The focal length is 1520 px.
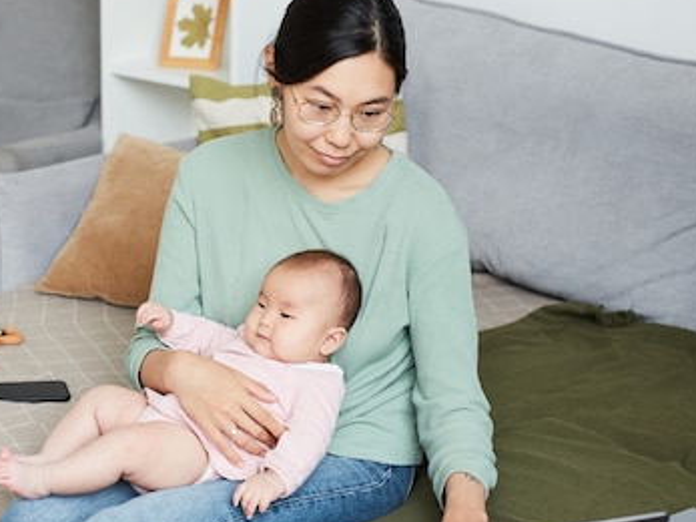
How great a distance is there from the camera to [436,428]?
1.82 meters

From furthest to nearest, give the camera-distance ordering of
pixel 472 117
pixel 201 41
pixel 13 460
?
pixel 201 41 > pixel 472 117 > pixel 13 460

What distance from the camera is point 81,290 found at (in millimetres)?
2602

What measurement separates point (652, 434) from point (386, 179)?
54 centimetres

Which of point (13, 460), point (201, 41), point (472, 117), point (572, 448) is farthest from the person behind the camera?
point (201, 41)

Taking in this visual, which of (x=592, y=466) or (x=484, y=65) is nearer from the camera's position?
(x=592, y=466)

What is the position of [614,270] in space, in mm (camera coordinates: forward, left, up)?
(2538, -439, -15)

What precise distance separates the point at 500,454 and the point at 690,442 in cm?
27

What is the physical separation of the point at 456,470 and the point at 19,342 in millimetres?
917

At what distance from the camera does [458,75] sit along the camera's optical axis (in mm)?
2754

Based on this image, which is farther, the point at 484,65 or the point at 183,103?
the point at 183,103

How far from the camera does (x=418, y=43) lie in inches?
112

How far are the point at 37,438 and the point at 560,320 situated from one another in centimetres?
90

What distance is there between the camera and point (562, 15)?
291cm

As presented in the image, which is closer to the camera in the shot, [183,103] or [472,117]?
[472,117]

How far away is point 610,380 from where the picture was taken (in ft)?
7.50

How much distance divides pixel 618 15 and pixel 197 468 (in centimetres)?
142

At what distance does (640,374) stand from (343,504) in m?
0.66

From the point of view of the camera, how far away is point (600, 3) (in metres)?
2.85

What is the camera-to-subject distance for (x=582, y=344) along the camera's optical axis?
2.42 meters

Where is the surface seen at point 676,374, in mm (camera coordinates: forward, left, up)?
(2293, -488, -168)

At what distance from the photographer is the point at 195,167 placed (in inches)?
79.1

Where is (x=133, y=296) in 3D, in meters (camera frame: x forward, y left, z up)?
(2.57, 0.36, -0.06)
